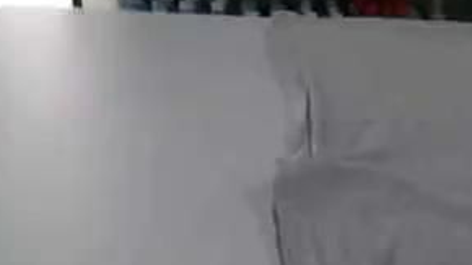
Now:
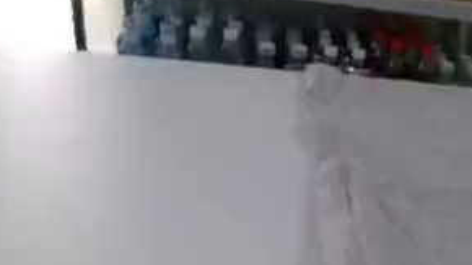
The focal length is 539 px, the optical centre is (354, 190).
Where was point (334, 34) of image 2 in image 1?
[314, 2]
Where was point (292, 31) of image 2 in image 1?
[274, 0]
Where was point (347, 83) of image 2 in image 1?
[309, 25]
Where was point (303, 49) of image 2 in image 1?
hidden
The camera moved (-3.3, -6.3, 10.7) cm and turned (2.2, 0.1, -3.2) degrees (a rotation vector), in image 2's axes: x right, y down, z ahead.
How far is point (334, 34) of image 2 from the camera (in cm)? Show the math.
Same point in image 1: (314, 2)
Lens distortion: small
Without the rotation = (314, 2) rotated by (-2.2, -0.1, 3.2) degrees = (323, 23)
Shift in x = 323 - 334 = -11 px
Pixels from centre = 323 - 354 = -31 px
Depth = (focal length · move right - pixels from centre · move ahead) / shift = (539 · (-3.3) - (-31) · 10.7) / (-11) = (-1778.7 - (-331.7)) / (-11) = -1447 / (-11) = 131.5 cm
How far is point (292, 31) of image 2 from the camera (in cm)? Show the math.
Same point in image 1: (274, 0)
Lens distortion: small
Without the rotation = (274, 0) rotated by (-2.2, -0.1, 3.2) degrees = (284, 19)
Shift in y = 19 - 31 = -12 px
Pixels from centre = 19 - 190 = -171 px
Depth = (focal length · move down - pixels from centre · move ahead) / shift = (539 · (-6.3) - (-171) · 10.7) / (-12) = (-3395.7 - (-1829.7)) / (-12) = -1566 / (-12) = 130.5 cm
